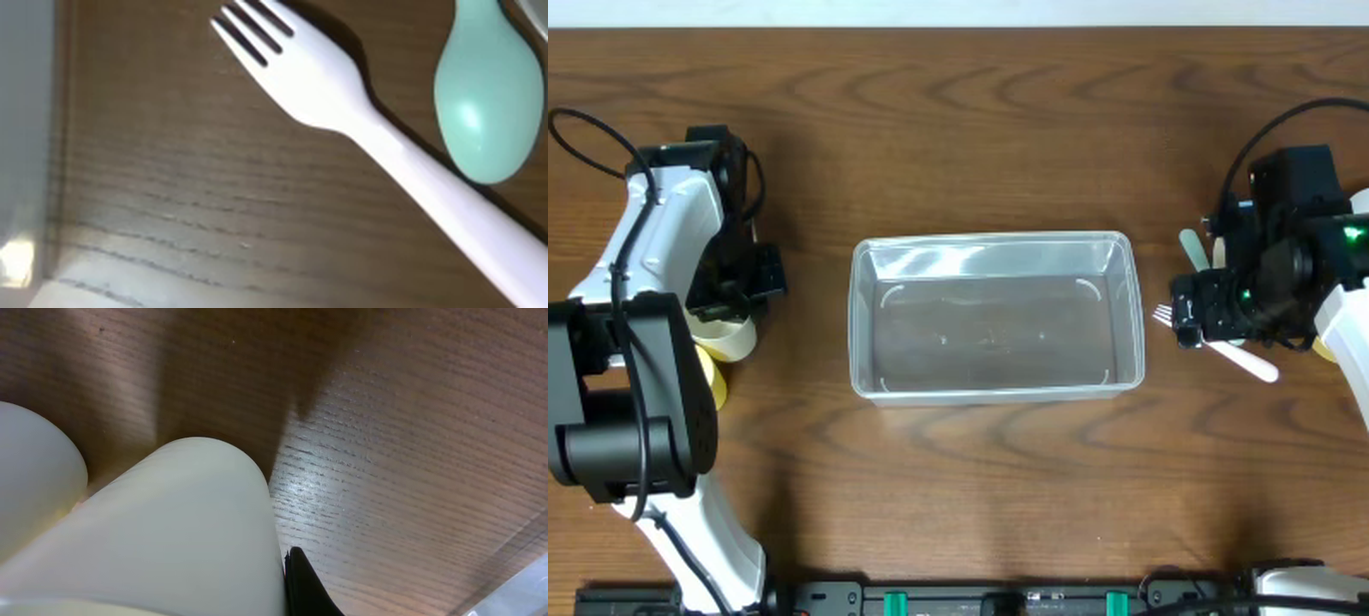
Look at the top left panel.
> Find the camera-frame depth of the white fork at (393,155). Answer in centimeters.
23.0 centimeters
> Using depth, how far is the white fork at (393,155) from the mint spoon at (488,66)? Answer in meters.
0.040 meters
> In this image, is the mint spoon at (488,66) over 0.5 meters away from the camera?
no
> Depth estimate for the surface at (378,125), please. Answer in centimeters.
22.8 centimeters
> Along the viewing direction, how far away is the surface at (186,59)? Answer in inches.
9.1 inches
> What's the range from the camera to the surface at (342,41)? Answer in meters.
0.228 meters
